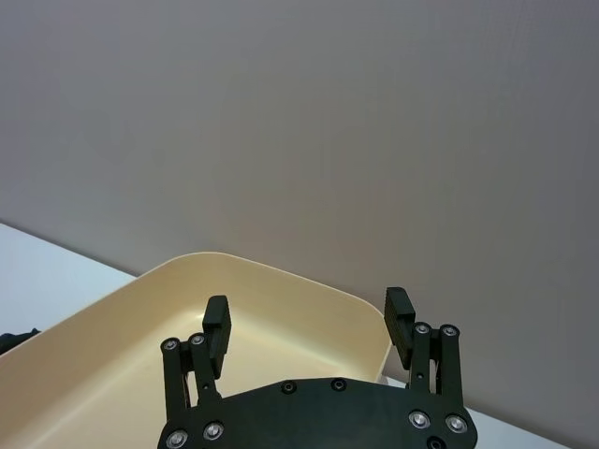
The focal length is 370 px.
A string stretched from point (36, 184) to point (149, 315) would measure 28.2cm.
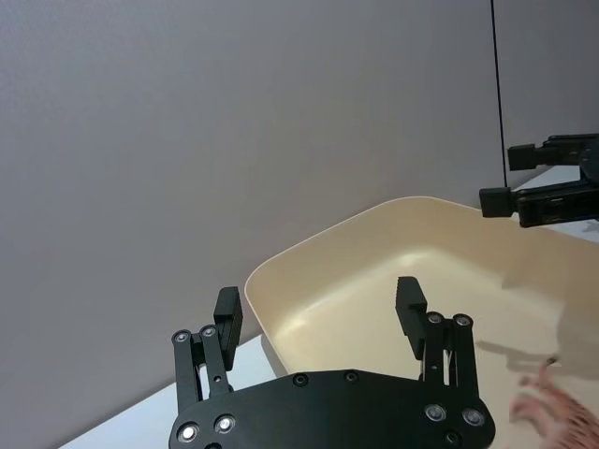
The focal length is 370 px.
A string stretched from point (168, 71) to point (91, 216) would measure 12.9cm.
